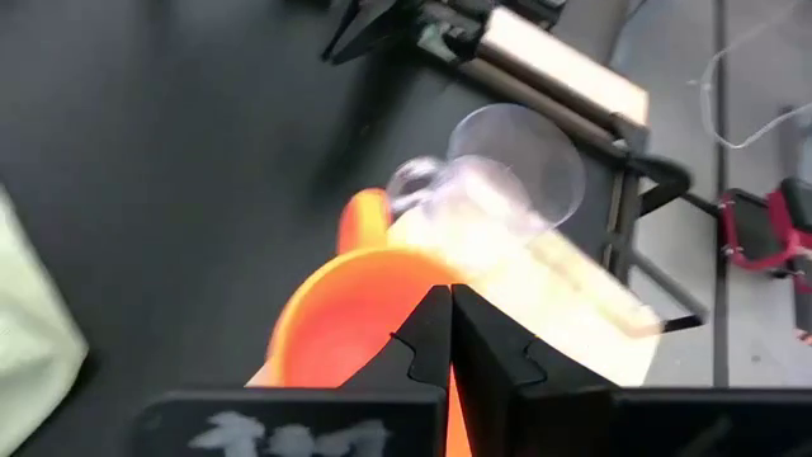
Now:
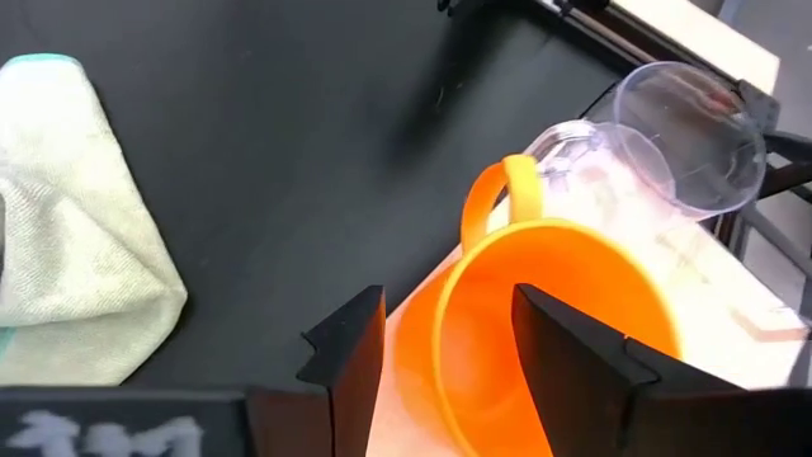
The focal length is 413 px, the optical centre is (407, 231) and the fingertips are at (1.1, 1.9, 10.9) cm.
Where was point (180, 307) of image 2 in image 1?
[78, 367]
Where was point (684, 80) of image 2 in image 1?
[514, 119]
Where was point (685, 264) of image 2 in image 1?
[557, 274]
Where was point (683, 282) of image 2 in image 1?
[554, 290]
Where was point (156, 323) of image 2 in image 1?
[49, 385]
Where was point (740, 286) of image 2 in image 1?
[607, 290]
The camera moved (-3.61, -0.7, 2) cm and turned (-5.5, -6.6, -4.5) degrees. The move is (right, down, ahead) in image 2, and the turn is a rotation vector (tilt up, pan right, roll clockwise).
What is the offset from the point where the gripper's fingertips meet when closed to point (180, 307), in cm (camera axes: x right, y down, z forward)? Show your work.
Match in image 1: (78, 367)
Lens distortion: small
Corrected for the turn = (78, 367) rotated by (5.5, 6.6, 4.5) degrees = (149, 294)
Disparity in x = 149 - 180 = -31 px
Pixels from centre = 149 - 407 = -258 px
Depth = (focal length · move right - pixels from centre · move ahead) / disparity = (413 · (-3.61) - (-258) · 2) / (-31) = (-1490.93 - (-516)) / (-31) = -974.93 / (-31) = 31.4 cm
Right of the camera ≈ -17.4 cm
Down from the camera ≈ 5.9 cm
Offset = (right, down, depth) - fingertips = (-17.4, 5.9, 31.4) - (1.1, 1.9, 10.9) = (-18.5, 4.0, 20.5) cm
Between the fingers? no
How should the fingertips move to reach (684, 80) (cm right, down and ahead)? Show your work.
Match in image 1: (514, 119)
Lens distortion: small
Corrected for the turn = (514, 119) rotated by (5.5, 6.6, 4.5) degrees = (582, 81)
Disparity in x = 582 - 684 = -102 px
Pixels from centre = 582 - 407 = 175 px
Depth = (focal length · move right - pixels from centre · move ahead) / disparity = (413 · (-3.61) - 175 · 2) / (-102) = (-1490.93 - 350) / (-102) = -1840.93 / (-102) = 18.0 cm
Right of the camera ≈ 12.3 cm
Down from the camera ≈ -6.7 cm
Offset = (right, down, depth) - fingertips = (12.3, -6.7, 18.0) - (1.1, 1.9, 10.9) = (11.2, -8.6, 7.1) cm
Between the fingers? no
